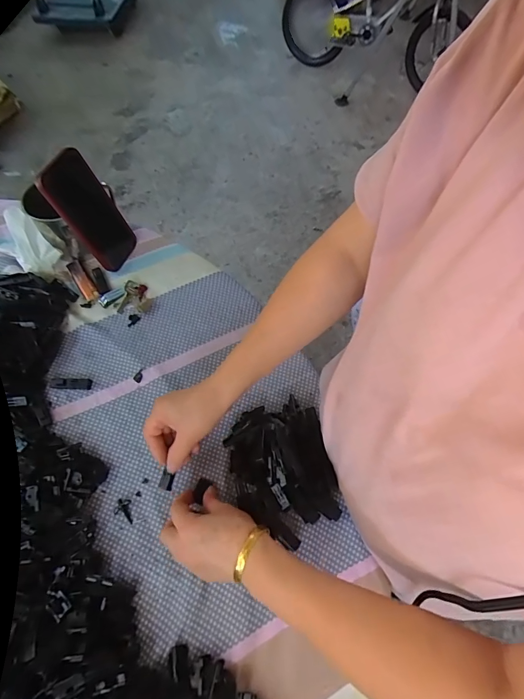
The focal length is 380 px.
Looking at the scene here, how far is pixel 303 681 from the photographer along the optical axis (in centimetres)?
36.4

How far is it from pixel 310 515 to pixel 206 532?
133mm

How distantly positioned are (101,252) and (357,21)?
2.53 metres

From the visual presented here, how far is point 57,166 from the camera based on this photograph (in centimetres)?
47.2

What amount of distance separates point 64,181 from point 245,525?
1.552 feet

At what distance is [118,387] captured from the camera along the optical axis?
1.631 feet

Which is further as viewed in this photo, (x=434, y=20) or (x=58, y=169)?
(x=434, y=20)

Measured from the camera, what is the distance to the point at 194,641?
0.38 metres

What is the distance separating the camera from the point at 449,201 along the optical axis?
0.20 metres

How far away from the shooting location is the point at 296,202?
1821mm

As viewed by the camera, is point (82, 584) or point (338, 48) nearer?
point (82, 584)

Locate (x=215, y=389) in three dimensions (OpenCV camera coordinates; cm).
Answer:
(-4.8, 4.2, 39.3)

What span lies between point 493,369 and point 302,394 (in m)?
0.33

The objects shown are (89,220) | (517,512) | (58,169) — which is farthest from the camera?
(89,220)

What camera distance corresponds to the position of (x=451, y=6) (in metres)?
1.78

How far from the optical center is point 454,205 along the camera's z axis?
0.20 meters

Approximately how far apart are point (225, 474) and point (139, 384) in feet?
0.55

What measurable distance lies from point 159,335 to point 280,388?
0.19 m

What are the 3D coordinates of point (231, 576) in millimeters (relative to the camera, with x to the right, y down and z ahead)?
(-28, 209, 347)

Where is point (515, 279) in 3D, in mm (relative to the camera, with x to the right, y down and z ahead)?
(118, -33, 175)

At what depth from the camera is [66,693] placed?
0.33 meters

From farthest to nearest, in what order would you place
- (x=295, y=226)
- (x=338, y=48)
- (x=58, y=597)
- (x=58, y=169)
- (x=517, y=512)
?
(x=338, y=48)
(x=295, y=226)
(x=58, y=169)
(x=58, y=597)
(x=517, y=512)

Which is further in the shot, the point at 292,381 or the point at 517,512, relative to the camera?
the point at 292,381
